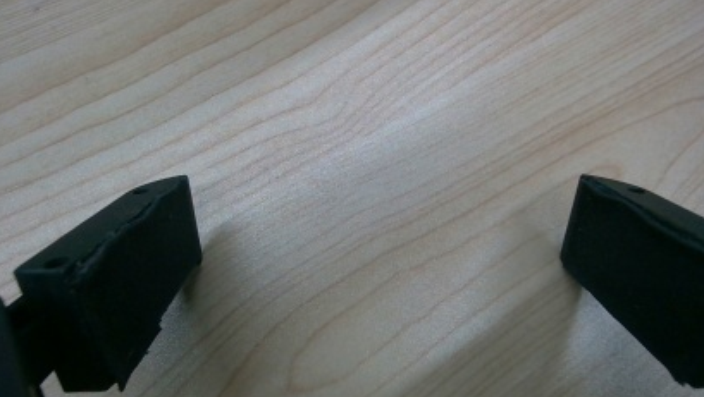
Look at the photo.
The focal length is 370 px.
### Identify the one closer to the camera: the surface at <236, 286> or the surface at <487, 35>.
the surface at <236, 286>

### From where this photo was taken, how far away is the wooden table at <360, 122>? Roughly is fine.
113 mm

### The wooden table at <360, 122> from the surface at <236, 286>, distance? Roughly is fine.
58 mm

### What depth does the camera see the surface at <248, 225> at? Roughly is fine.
101 mm

